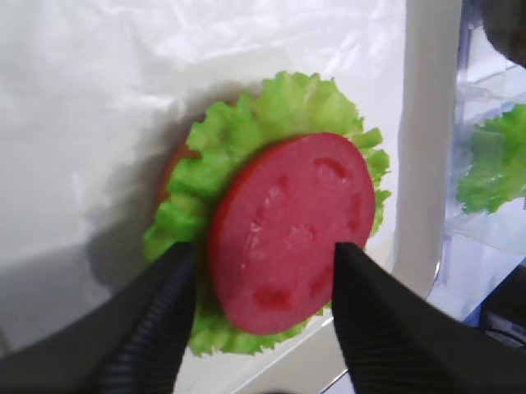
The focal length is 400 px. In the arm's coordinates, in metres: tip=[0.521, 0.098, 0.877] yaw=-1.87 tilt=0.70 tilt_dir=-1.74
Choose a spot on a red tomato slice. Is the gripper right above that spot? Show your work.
Red tomato slice: pixel (288, 231)
Spot straight below the gripper: (229, 248)
Error right in the image ≈ 0.026 m
Error up in the image ≈ -0.002 m
Image right, in the arm's axes = (cos(yaw), sin(yaw)) = (cos(-1.87), sin(-1.87)) = (-0.295, -0.956)
Image up, in the arm's axes = (-sin(yaw), cos(yaw)) = (0.956, -0.295)
Move = error right × image right + error up × image up = 0.026 × (-0.295, -0.956) + (-0.002) × (0.956, -0.295) = (-0.010, -0.024) m
Goal = tip + move = (0.521, 0.098) + (-0.010, -0.024) = (0.511, 0.074) m
Length of the move = √((-0.010)² + (-0.024)²) = 0.026 m
Lined up (within 0.02 m)? 0.026 ≥ 0.02, so no
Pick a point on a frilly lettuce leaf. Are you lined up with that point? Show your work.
Frilly lettuce leaf: pixel (223, 139)
Spot straight below the gripper: (229, 248)
Error right in the image ≈ 0.004 m
Error up in the image ≈ 0.036 m
Image right, in the arm's axes = (cos(yaw), sin(yaw)) = (cos(-1.87), sin(-1.87)) = (-0.295, -0.956)
Image up, in the arm's axes = (-sin(yaw), cos(yaw)) = (0.956, -0.295)
Move = error right × image right + error up × image up = 0.004 × (-0.295, -0.956) + 0.036 × (0.956, -0.295) = (0.033, -0.014) m
Goal = tip + move = (0.521, 0.098) + (0.033, -0.014) = (0.554, 0.084) m
Length of the move = √(0.033² + (-0.014)²) = 0.036 m
Lined up (within 0.02 m)? 0.036 ≥ 0.02, so no
